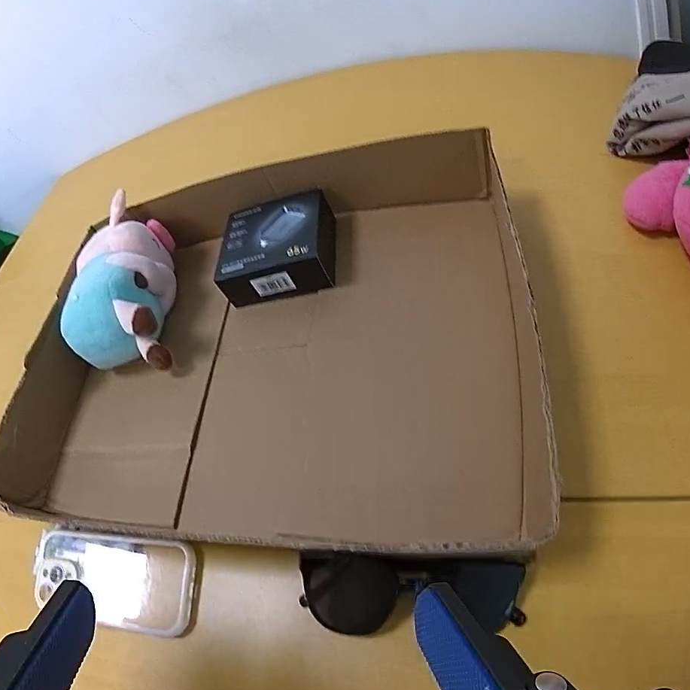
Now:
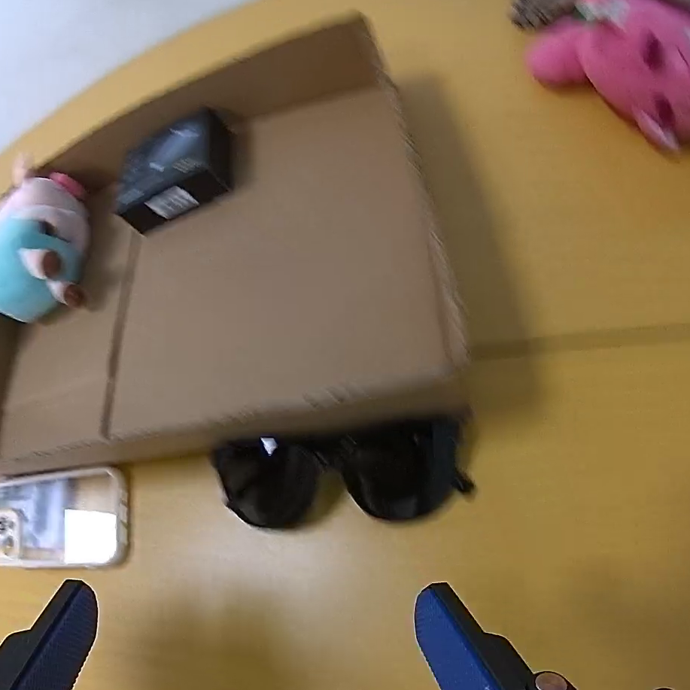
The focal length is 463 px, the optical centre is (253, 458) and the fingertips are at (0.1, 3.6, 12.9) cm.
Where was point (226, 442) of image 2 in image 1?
[312, 548]
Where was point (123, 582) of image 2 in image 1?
[178, 650]
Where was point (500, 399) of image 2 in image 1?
[559, 545]
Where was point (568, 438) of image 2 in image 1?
[610, 586]
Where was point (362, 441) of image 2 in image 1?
[435, 567]
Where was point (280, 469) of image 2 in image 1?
[349, 575]
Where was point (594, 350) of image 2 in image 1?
[643, 503]
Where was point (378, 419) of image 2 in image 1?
[458, 554]
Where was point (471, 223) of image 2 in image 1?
[558, 370]
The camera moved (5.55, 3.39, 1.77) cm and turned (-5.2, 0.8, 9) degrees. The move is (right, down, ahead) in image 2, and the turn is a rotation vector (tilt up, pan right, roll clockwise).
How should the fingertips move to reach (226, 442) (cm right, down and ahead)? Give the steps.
Match in image 1: (312, 548)
Lens distortion: small
Corrected for the turn = (312, 548) rotated by (5.2, -0.8, -9) degrees = (315, 495)
Disparity in x = 315 - 226 = 89 px
Pixels from centre = 315 - 253 = 62 px
Depth = (focal length × move right - pixels from centre × move ahead) / disparity = (463 × 5.55 - 62 × 1.77) / 89 = (2569.65 - 109.74) / 89 = 2459.91 / 89 = 27.6 cm
Right of the camera = (x - centre x) × depth / focal length = (226 - 253) × 27.6 / 463 = -1.6 cm
Down from the camera = (y - centre y) × depth / focal length = (442 - 458) × 27.6 / 463 = -1.0 cm
From the fingertips = (right, down, depth) - fingertips = (-1.6, -1.0, 27.6) - (0.1, 3.6, 12.9) = (-1.7, -4.6, 14.7) cm
Between the fingers? no
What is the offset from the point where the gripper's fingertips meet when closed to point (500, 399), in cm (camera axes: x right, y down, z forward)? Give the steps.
Match in image 1: (559, 545)
Lens distortion: too large to triangulate
Estimated depth ≈ 22.1 cm
Right of the camera ≈ 13.2 cm
Down from the camera ≈ -3.2 cm
From the fingertips = (right, down, depth) - fingertips = (13.2, -3.2, 22.1) - (0.1, 3.6, 12.9) = (13.1, -6.8, 9.2) cm
Between the fingers? no
